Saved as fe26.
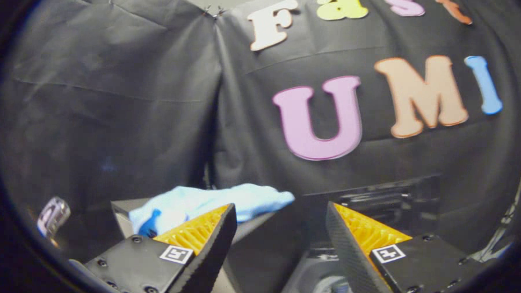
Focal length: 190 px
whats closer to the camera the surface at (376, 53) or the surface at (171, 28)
The surface at (376, 53).
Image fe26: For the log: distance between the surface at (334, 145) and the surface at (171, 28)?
33.0 inches.
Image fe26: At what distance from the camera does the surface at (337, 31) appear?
21.7 inches.
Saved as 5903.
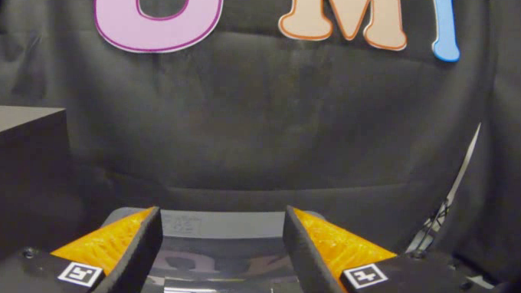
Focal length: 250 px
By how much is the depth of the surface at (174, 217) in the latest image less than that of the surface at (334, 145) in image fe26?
7.8 inches.
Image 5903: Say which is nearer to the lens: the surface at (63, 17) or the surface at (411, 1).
The surface at (63, 17).
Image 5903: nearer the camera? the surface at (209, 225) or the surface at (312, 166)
The surface at (209, 225).
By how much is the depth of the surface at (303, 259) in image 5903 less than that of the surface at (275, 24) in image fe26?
21.8 inches.
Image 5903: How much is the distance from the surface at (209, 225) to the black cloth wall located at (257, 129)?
9.1 inches.
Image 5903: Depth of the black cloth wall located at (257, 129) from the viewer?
19.5 inches.
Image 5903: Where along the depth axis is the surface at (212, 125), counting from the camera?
18.9 inches.
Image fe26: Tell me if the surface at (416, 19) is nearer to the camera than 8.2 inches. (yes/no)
No.
